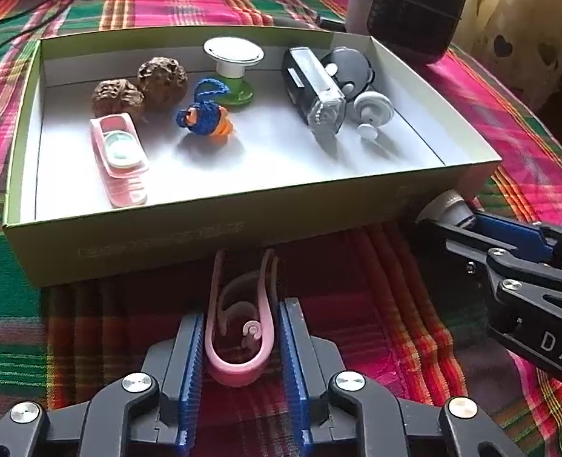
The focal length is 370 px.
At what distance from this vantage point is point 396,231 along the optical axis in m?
0.18

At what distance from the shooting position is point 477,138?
201mm

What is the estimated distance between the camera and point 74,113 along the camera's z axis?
176mm

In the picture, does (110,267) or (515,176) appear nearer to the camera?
(110,267)

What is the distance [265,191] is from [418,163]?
13.8 cm

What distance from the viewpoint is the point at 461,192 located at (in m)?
0.19

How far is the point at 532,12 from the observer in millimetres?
567

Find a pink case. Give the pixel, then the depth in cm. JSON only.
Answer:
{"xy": [119, 158], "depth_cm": 13.3}

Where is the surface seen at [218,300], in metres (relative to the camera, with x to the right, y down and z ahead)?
(-0.020, 0.023, 0.116)

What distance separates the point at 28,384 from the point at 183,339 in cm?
6.1

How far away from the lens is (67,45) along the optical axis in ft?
0.56

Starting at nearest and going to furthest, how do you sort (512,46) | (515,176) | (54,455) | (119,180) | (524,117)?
(54,455)
(119,180)
(515,176)
(524,117)
(512,46)

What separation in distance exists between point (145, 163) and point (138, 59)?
0.10 m

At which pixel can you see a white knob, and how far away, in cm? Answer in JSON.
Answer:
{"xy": [372, 109], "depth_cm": 21.9}

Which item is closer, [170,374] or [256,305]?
[170,374]

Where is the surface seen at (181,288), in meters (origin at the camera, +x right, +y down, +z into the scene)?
(-0.037, 0.023, 0.135)

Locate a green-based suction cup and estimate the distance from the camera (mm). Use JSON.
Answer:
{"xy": [234, 63], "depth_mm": 187}

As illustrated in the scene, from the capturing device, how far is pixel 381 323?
147 mm

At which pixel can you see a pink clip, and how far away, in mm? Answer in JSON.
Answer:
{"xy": [241, 337], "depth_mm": 116}

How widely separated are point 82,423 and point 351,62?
0.803ft

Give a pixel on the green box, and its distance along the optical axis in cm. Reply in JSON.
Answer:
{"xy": [132, 237], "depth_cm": 11.4}

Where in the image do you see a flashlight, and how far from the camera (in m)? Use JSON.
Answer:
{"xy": [314, 94], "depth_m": 0.199}

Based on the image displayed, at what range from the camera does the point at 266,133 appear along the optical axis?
0.664ft
